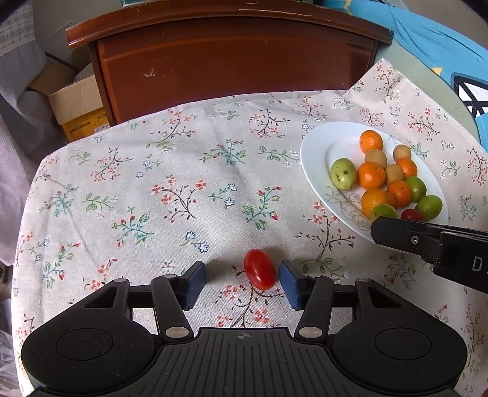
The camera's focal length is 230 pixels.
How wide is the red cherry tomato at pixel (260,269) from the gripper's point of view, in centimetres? 2.1 centimetres
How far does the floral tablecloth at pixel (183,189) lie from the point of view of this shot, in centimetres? 21.6 centimetres
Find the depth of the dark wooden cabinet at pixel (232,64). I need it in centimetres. 26.7 centimetres
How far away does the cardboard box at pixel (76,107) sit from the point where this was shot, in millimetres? 314 millimetres
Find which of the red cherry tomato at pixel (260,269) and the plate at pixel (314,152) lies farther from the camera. the plate
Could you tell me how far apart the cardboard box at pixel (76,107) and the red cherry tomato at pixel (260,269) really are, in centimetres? 43.9 centimetres
